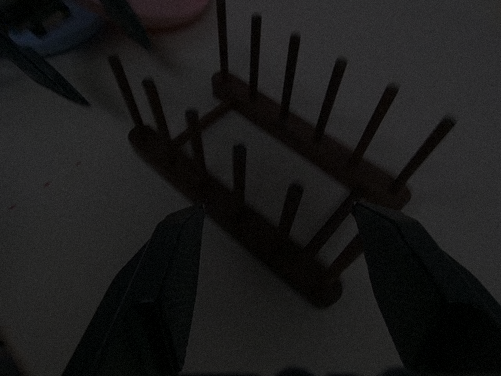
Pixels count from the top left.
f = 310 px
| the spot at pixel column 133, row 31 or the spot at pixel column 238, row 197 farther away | the spot at pixel column 133, row 31 |
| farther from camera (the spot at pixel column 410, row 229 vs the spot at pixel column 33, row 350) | the spot at pixel column 33, row 350 |
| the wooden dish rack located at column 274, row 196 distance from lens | 0.25 meters |
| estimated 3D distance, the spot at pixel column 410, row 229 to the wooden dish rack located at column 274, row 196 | 0.17 meters |
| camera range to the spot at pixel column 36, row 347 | 0.19 meters |
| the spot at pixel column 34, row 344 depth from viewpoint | 0.19 meters |
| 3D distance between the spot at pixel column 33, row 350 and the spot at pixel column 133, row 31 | 0.23 meters |
